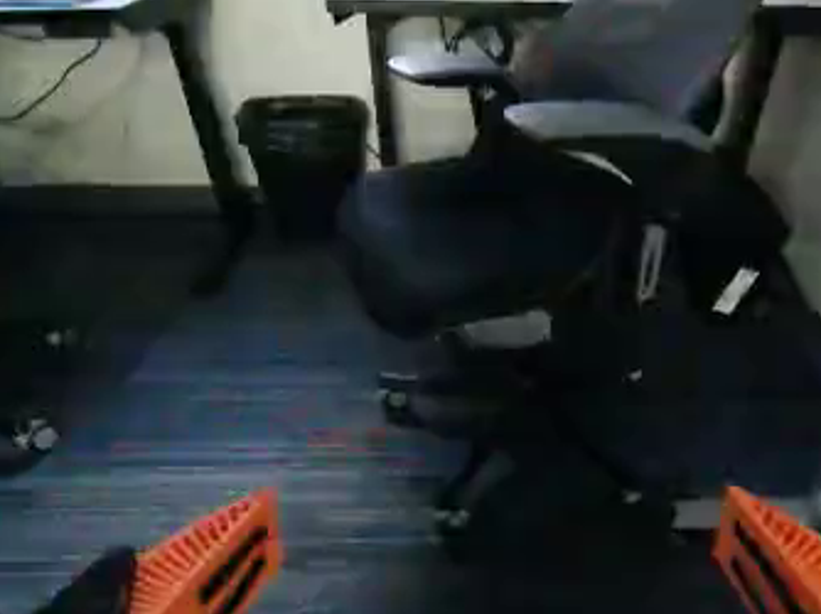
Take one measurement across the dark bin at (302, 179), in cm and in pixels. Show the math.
True size ≈ 43.5 cm
Endpoints: (302, 97), (302, 239)
Size in the image = 239 - 97 = 142 px
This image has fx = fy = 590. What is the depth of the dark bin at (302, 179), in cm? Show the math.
Depth = focal length · true size / size in the image = 590 · 43.5 / 142 = 180.7 cm
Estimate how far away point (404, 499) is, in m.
1.194
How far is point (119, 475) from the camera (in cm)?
122.7
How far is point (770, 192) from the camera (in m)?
1.810
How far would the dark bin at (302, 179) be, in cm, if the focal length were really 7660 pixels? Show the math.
Depth = focal length · true size / size in the image = 7660 · 43.5 / 142 = 2346.5 cm
